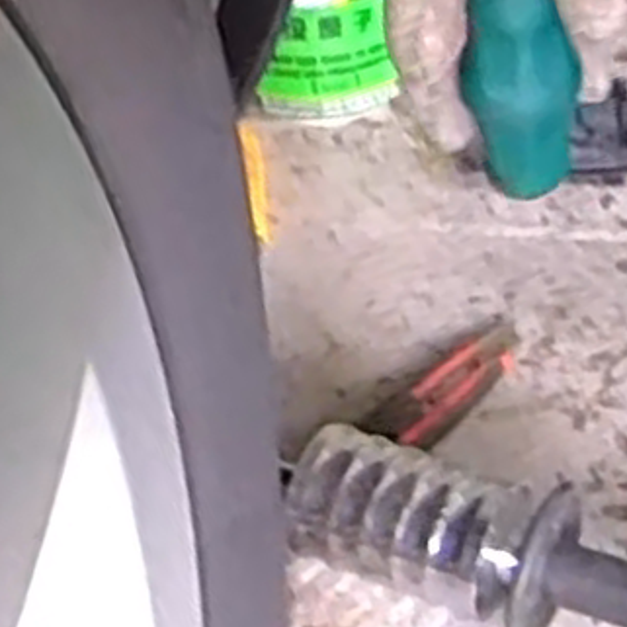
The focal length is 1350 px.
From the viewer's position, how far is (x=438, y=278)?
827 mm

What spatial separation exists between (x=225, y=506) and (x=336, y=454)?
273 millimetres

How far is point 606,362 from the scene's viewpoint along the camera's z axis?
0.759 metres

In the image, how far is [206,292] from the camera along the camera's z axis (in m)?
0.315

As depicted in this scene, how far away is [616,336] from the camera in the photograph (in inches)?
30.58

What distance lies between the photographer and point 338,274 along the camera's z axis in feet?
2.736

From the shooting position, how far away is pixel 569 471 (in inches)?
27.44

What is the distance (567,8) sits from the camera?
29.8 cm

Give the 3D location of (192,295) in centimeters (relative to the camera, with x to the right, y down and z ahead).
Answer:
(-2.7, -0.4, 30.9)

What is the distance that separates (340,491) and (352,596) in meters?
0.063

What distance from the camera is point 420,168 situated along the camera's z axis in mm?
912

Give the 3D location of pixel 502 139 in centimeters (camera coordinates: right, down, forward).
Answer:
(4.5, -4.1, 32.5)

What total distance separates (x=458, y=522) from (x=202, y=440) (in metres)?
0.282

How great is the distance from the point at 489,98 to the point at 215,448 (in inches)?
4.26

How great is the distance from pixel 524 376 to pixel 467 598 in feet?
0.615

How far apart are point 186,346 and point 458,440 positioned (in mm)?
425

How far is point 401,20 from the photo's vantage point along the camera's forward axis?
30.6 cm

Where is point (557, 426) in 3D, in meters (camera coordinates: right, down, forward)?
(0.131, 0.061, 0.721)
